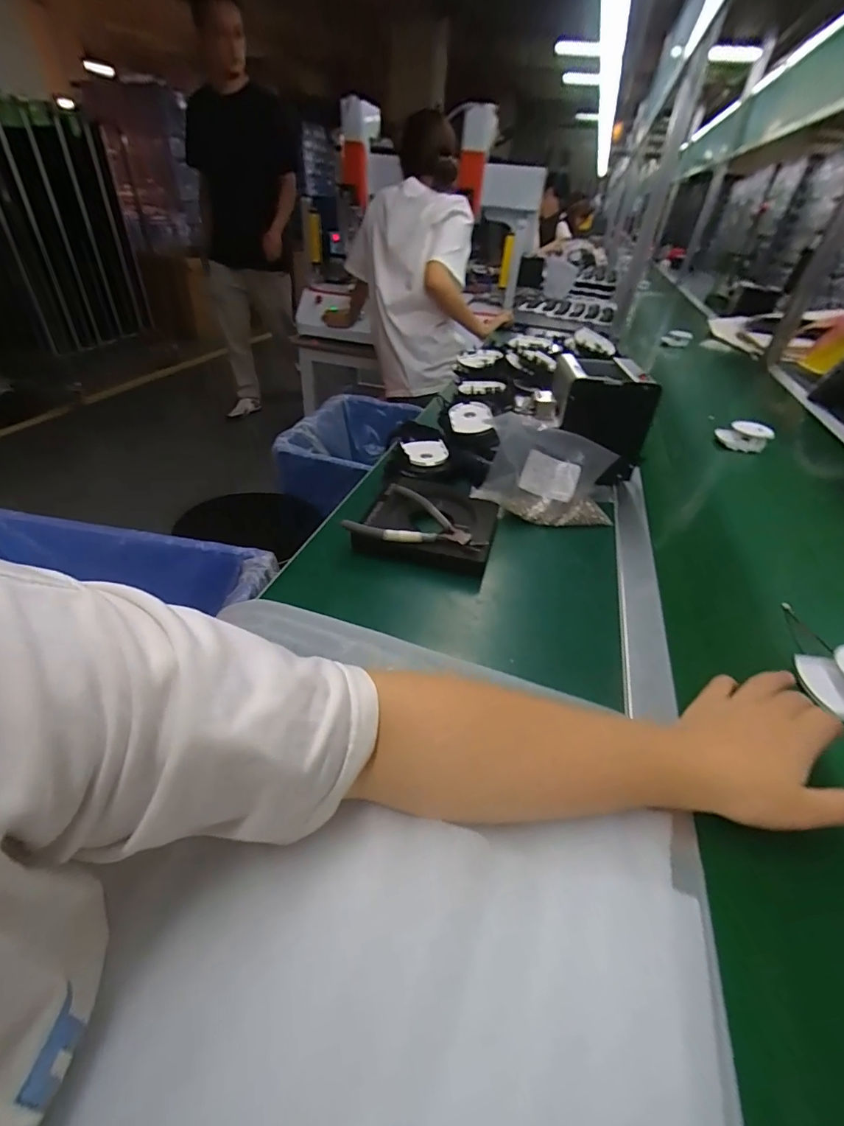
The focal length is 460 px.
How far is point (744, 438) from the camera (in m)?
0.814
